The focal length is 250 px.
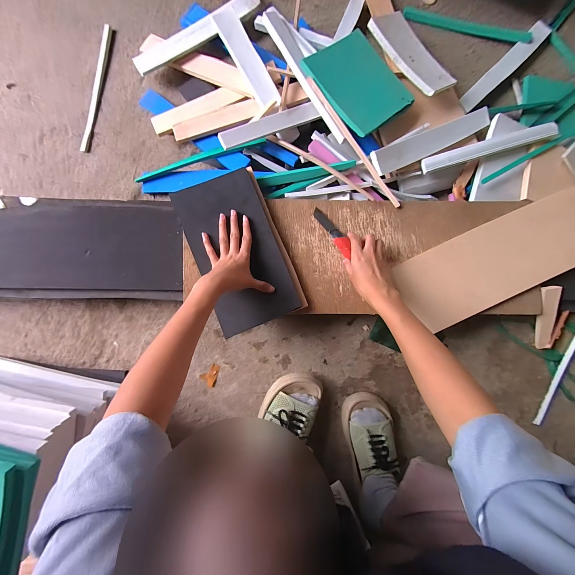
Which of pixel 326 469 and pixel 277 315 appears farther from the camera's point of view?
pixel 326 469

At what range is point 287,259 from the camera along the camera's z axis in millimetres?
473

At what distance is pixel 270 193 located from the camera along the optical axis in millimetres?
513

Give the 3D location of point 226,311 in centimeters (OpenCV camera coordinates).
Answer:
(-10.9, 4.2, 44.6)

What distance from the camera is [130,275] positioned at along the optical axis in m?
0.493

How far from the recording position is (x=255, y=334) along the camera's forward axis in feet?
1.816

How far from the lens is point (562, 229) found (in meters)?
0.477

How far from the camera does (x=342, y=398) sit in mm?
558

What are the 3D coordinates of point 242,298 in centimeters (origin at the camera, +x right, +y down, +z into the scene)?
(-7.9, 2.0, 44.8)

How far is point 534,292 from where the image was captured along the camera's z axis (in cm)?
49.9

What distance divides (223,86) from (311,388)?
26.39 inches

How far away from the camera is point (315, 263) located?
0.494 metres

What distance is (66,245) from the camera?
1.575 ft

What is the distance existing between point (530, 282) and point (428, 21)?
632mm

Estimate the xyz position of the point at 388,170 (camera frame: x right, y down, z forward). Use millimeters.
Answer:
(197, -228, 492)

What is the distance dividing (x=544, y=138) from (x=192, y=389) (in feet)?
2.953

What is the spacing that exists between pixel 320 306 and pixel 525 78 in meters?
0.702

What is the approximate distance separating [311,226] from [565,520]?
455 millimetres

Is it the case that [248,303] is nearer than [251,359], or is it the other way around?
[248,303]

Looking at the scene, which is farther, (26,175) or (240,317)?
(26,175)

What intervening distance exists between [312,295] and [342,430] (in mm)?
315
